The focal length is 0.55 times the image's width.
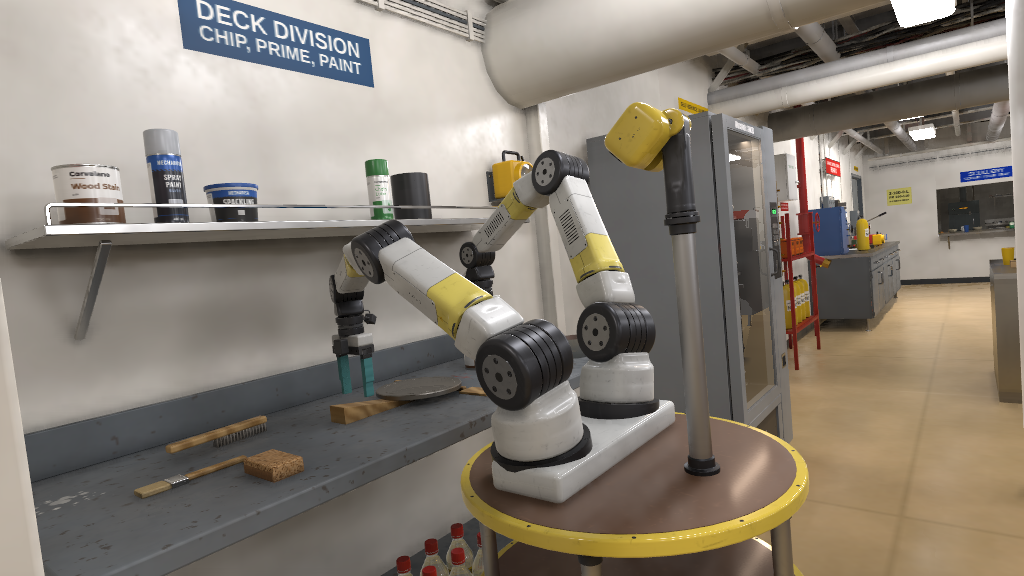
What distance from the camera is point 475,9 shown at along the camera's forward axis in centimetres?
233.8

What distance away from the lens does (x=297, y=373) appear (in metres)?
1.641

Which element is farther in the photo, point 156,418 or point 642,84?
point 642,84

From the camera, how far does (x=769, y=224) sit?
10.101ft

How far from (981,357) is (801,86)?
3012 mm

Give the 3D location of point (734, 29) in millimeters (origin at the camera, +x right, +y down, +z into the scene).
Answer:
(724, -841, 1863)

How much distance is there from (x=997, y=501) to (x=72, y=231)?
134.35 inches

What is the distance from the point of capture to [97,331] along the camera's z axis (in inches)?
50.74

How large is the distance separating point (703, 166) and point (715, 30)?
0.812 metres

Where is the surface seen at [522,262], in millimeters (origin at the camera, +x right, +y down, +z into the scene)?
(46, -112, 2520)

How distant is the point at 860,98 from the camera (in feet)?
17.122

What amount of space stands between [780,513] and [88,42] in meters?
1.660

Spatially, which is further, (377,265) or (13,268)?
(13,268)

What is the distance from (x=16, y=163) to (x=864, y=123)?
603.0cm

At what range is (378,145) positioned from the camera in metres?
1.926

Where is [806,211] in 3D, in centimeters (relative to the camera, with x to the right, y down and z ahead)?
(324.1, -84.2, 630.4)

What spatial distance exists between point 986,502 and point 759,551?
218.8 cm

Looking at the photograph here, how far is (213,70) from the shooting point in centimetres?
151.0

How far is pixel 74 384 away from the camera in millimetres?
1252

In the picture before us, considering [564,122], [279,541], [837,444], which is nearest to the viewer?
[279,541]

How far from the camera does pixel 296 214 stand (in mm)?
1681

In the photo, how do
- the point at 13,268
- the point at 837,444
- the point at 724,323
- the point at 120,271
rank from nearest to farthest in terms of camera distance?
the point at 13,268 → the point at 120,271 → the point at 724,323 → the point at 837,444

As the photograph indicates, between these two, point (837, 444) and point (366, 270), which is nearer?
point (366, 270)
